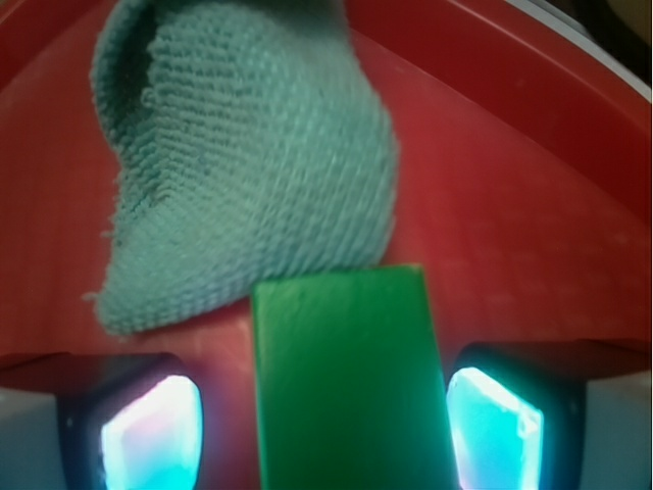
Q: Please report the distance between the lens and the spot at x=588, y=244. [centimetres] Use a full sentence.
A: The spot at x=588, y=244 sits 8.2 cm from the camera.
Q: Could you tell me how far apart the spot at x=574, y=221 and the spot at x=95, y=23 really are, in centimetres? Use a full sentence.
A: A string stretched from the spot at x=574, y=221 to the spot at x=95, y=23 would measure 15.1 cm.
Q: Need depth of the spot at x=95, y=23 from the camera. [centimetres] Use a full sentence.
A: The camera is separated from the spot at x=95, y=23 by 9.7 cm.
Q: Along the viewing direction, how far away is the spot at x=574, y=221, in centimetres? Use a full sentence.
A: The spot at x=574, y=221 appears at a camera distance of 8.4 cm.
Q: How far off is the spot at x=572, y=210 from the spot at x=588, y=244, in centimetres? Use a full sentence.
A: Measured in 3D, the distance from the spot at x=588, y=244 to the spot at x=572, y=210 is 1.0 cm.
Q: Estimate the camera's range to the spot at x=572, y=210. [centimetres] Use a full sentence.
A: The z-distance from the camera to the spot at x=572, y=210 is 8.5 cm.
